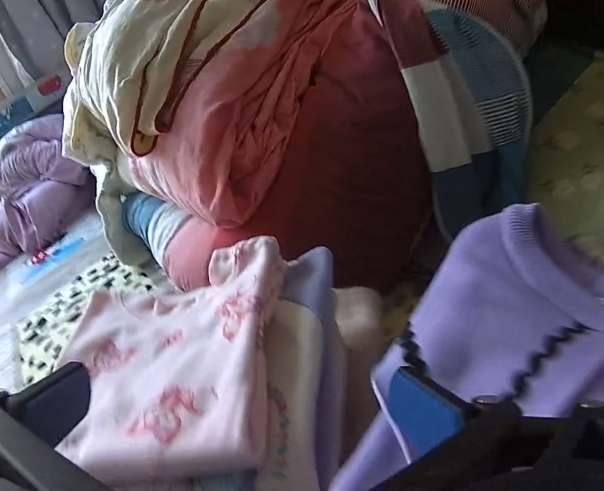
Not the pixel distance, the real one: how far is the point at x=218, y=461 from the point at x=463, y=97?
31.3 cm
what is distance between the point at x=226, y=157 and the point at x=559, y=206
28.9 cm
Give the depth of the point at x=262, y=396 relative to the camera.
22.8 cm
